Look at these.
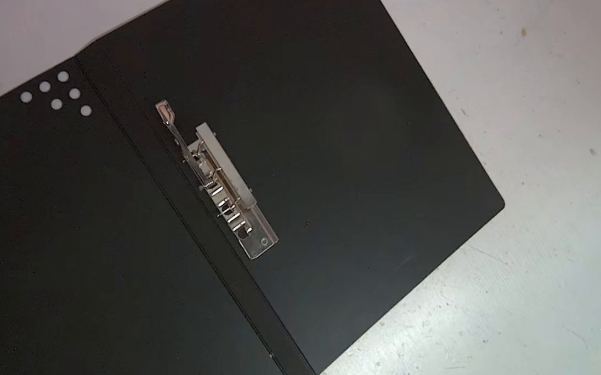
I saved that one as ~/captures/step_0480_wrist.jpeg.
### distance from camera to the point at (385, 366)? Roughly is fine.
About 0.31m

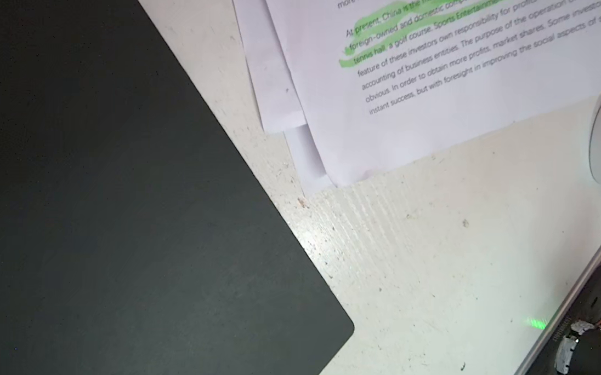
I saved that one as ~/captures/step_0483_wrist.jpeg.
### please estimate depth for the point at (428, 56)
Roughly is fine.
About 0.23m

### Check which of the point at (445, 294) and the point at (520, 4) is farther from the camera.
The point at (445, 294)

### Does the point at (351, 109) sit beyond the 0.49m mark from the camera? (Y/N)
N

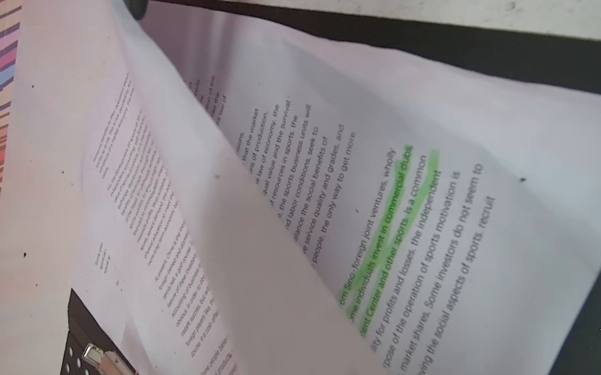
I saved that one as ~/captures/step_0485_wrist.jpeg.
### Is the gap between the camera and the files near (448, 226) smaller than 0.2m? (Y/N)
Y

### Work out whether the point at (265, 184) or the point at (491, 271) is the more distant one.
The point at (265, 184)

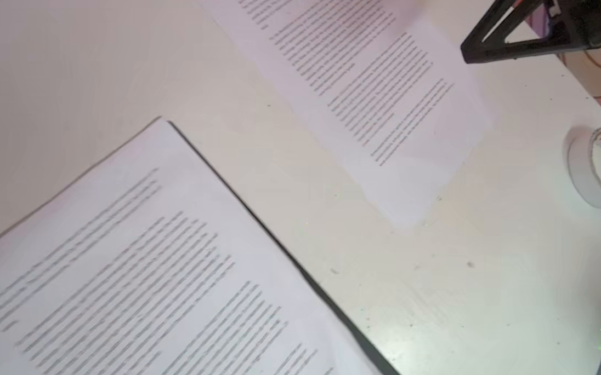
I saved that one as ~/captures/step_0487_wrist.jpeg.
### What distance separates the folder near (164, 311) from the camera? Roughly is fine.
About 0.27m

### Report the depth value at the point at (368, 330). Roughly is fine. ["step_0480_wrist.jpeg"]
About 0.31m

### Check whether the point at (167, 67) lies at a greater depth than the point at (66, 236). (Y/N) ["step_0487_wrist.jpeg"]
Y

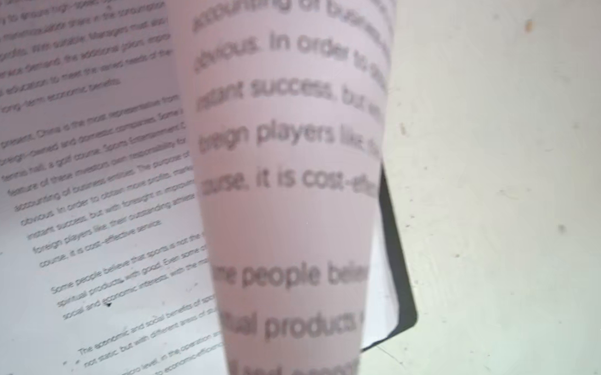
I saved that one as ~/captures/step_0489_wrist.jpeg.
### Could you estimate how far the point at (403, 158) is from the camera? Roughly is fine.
About 0.22m

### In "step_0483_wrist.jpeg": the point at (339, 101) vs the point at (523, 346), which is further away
The point at (523, 346)

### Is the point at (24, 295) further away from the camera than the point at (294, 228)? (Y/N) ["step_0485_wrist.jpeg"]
Y

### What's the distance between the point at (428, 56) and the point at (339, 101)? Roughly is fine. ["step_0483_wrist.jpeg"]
About 0.06m

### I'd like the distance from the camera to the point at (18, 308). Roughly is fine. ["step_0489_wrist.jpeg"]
About 0.16m

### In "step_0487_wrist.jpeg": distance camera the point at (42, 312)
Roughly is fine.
About 0.25m

